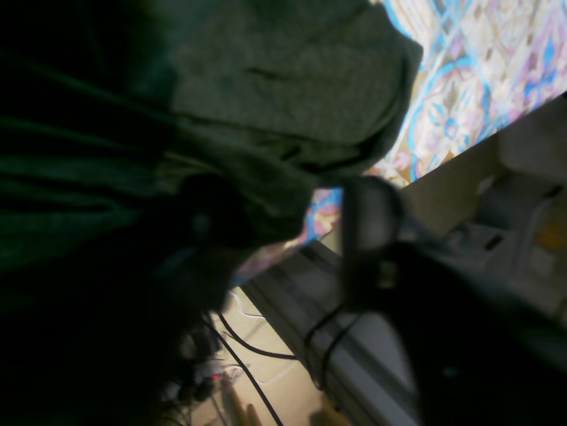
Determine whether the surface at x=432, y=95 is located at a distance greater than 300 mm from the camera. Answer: No
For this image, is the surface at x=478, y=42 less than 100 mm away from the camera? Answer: No
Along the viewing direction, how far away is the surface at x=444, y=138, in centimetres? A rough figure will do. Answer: 20 cm
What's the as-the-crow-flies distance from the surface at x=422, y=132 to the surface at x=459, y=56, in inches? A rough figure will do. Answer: 2 in
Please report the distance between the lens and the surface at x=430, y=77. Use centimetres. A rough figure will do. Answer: 18 cm
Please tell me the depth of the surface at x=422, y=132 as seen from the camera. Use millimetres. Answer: 191 mm
